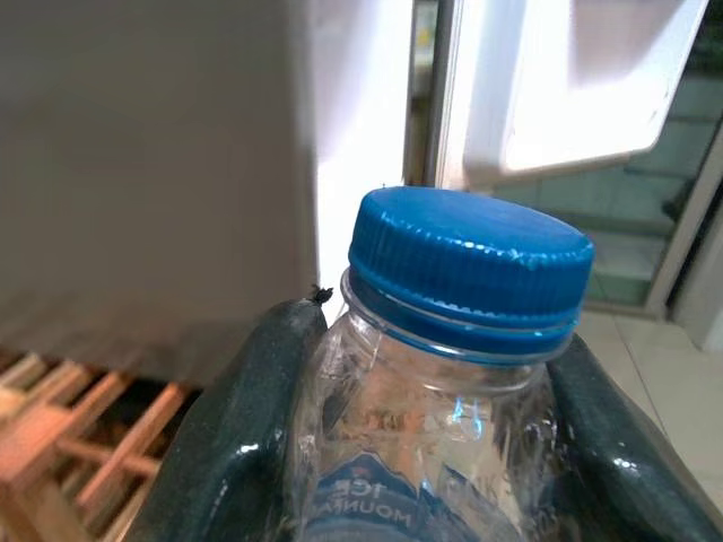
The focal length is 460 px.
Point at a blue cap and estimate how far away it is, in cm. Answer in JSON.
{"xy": [468, 271], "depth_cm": 5.6}
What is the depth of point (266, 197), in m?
0.229
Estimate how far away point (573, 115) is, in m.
0.611
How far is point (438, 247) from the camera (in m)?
0.056
